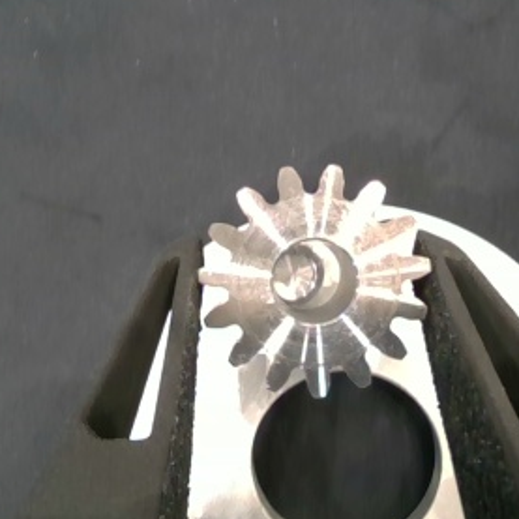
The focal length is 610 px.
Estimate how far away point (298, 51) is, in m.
0.167
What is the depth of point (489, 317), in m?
0.097
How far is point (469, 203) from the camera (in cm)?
16.5
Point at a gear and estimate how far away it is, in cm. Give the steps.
Location: (319, 270)
Edges: (302, 368), (328, 167)
Apparent size = sqrt((328 - 302)**2 + (368 - 167)**2) = 203 px
Physical size ~ 3.7 cm
Depth = focal length * physical size / apparent size = 610 * 3.7 / 203 = 11.1 cm
